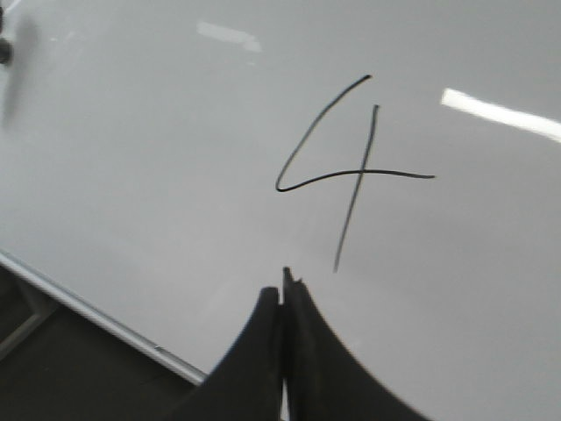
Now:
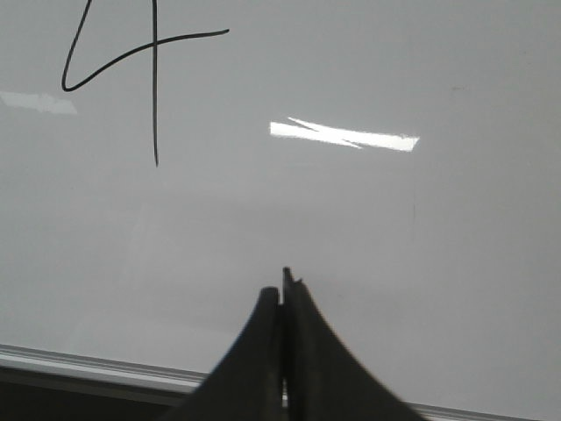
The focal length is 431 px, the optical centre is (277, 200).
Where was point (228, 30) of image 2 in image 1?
[434, 176]
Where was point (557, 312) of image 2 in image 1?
out of view
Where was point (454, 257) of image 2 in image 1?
out of view
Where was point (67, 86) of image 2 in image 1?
[280, 187]
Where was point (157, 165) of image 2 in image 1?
[335, 271]
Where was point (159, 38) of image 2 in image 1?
[366, 167]
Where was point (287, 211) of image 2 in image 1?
[446, 352]
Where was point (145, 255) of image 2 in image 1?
hidden
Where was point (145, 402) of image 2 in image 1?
out of view
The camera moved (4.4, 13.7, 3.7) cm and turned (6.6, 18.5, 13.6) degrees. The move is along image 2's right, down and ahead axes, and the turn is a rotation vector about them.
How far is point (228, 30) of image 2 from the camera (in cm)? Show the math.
Same point in image 1: (434, 176)
Lens distortion: small
Corrected for the turn = (434, 176) rotated by (-6.6, -18.5, -13.6) degrees = (286, 208)
Parallax in y = 208 - 30 = 178 px
Pixels from centre = 208 - 200 = 8 px
Depth = (focal length * move down - pixels from centre * move ahead) / parallax = (431 * 13.7 - 8 * 3.7) / 178 = (5904.7 - 29.6) / 178 = 5875.1 / 178 = 33.0 cm
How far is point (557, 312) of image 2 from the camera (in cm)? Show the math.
Same point in image 1: out of view, so can't triangulate
Depth by eye ~ 33.5 cm
